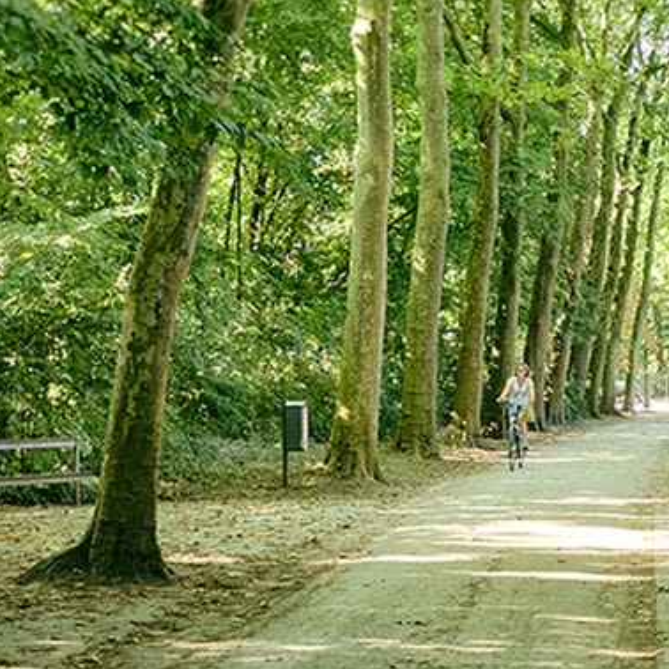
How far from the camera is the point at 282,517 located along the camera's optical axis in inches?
624

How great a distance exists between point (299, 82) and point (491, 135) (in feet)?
18.8

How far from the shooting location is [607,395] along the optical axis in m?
50.8

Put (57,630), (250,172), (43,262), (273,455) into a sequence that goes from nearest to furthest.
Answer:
(57,630) < (43,262) < (273,455) < (250,172)

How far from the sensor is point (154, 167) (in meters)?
9.17

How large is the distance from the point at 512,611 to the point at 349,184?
66.4ft

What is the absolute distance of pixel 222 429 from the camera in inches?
816

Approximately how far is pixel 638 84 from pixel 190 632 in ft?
97.5

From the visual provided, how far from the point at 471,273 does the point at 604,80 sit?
17.9ft

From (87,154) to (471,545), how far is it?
7035 mm

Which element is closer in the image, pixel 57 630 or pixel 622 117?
pixel 57 630

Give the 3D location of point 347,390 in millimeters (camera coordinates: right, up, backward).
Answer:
(209, -897, -19729)

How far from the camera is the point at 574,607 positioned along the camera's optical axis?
10179mm

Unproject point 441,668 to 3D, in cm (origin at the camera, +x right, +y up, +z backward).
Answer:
(71, -221, -810)

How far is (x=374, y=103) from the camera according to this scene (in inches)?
747

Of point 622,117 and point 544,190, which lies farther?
point 622,117

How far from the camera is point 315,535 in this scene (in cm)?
1425

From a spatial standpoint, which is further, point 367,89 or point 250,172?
point 250,172

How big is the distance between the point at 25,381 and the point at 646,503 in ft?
30.2

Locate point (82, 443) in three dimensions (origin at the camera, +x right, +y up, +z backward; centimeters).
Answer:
(-373, -161, -1806)

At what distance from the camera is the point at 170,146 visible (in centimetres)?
820

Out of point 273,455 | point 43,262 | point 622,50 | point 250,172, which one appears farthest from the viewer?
point 622,50

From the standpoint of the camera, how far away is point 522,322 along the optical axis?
3900 centimetres
